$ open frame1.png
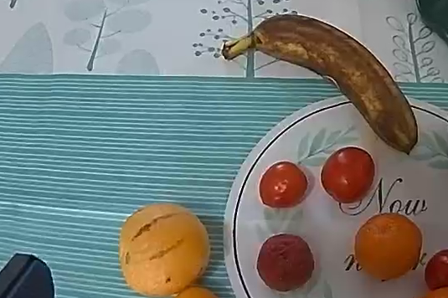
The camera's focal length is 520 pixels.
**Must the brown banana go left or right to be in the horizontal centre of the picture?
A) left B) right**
A

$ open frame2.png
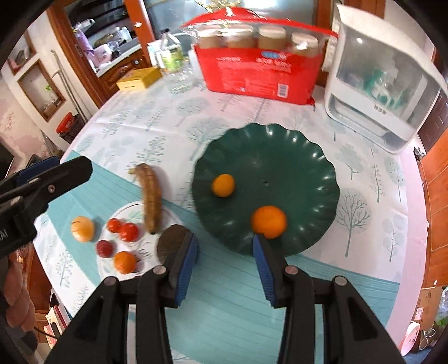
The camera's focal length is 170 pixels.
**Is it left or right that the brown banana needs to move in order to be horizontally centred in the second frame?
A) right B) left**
A

